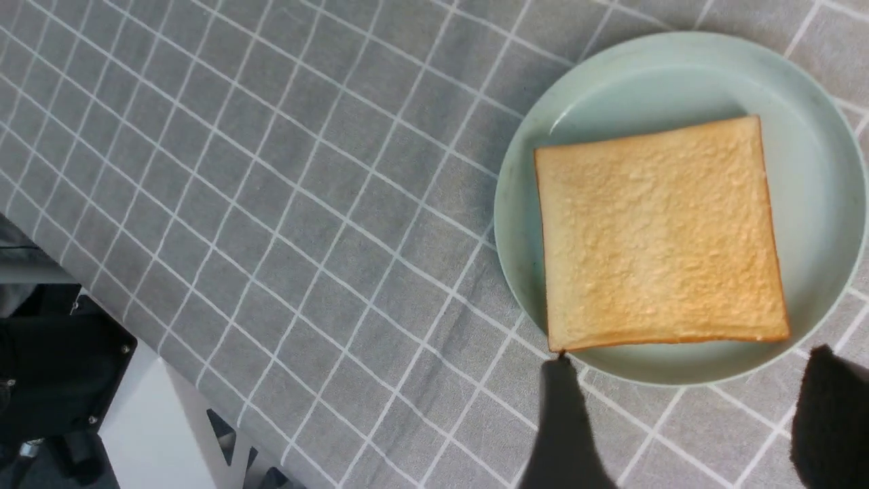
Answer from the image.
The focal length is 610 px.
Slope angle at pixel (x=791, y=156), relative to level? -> 2°.
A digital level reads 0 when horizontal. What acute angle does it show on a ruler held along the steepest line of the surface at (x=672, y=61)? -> 29°.
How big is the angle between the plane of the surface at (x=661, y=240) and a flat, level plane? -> 3°.
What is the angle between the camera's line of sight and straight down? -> 26°.
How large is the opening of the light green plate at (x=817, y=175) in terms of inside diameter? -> 179 millimetres.
